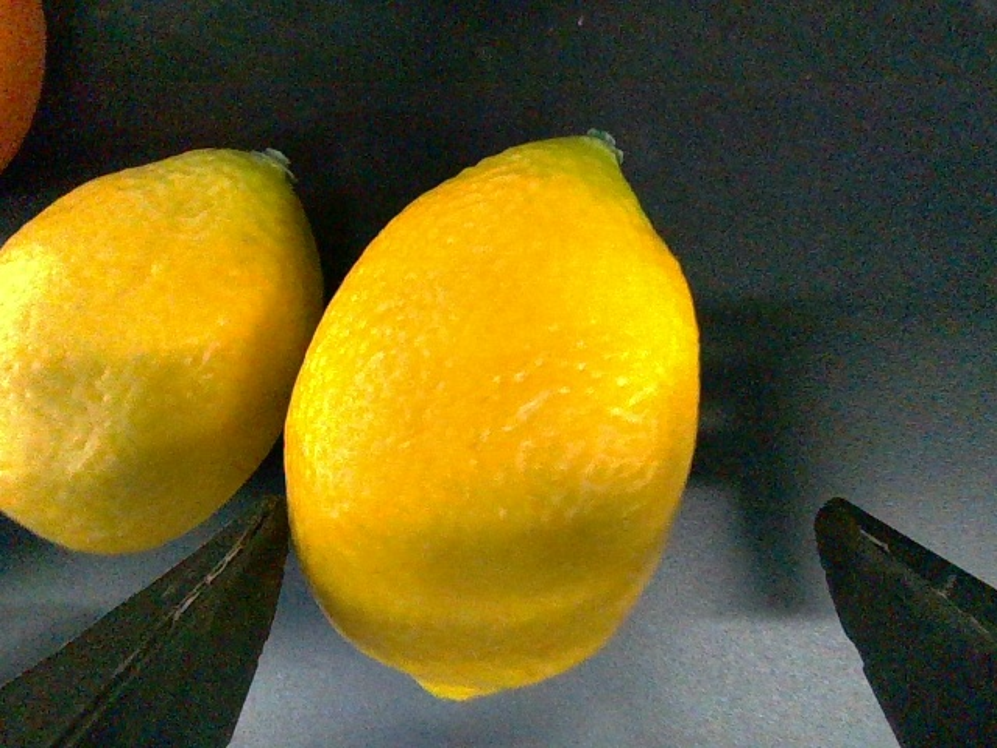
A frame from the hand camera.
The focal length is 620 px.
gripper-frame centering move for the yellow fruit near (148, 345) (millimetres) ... 60 left and 28 up
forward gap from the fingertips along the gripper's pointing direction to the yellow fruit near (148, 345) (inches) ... 0.3
